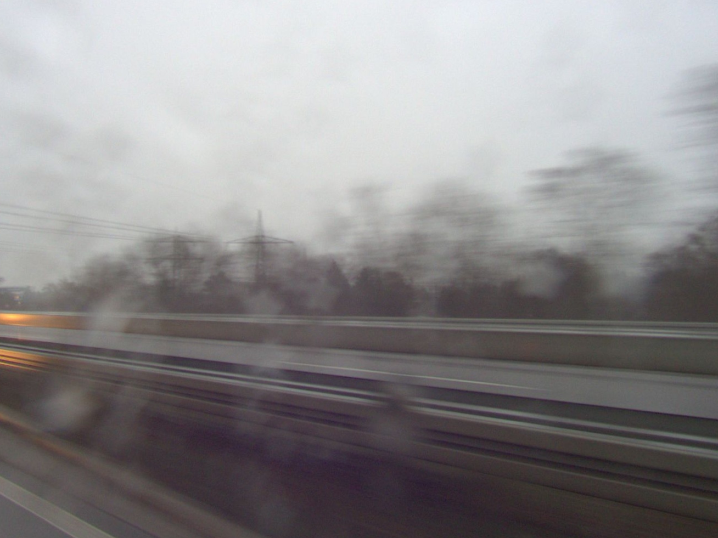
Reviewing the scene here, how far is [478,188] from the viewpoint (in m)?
22.3

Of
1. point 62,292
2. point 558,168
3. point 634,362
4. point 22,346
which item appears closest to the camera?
point 634,362

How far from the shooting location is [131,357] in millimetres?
13853

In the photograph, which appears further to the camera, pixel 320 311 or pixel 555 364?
pixel 320 311

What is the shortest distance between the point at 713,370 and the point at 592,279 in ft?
67.9

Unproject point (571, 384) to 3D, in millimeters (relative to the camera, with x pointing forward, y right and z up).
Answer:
(3203, 1184, -635)

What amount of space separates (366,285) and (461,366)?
20.4m

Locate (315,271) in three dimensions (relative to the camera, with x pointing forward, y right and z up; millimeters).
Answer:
(4443, -360, -24)

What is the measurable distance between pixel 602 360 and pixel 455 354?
2.78ft

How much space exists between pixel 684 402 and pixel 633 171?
21365 millimetres

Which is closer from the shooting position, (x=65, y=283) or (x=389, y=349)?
(x=389, y=349)

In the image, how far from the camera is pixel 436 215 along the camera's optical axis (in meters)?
21.5

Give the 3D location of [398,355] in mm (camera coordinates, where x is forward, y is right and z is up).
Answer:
(3796, 262, -577)

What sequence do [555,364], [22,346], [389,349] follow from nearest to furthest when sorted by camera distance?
[555,364], [389,349], [22,346]

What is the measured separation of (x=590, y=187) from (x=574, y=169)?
1.97m

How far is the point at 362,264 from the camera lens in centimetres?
2521

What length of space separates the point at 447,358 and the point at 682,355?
50.7 inches

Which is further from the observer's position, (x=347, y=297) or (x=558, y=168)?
(x=558, y=168)

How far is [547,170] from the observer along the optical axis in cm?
2250

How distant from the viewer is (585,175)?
72.2 feet

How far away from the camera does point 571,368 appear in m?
3.18

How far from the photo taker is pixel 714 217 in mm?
17110

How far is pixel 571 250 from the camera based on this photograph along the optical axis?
24.1 metres
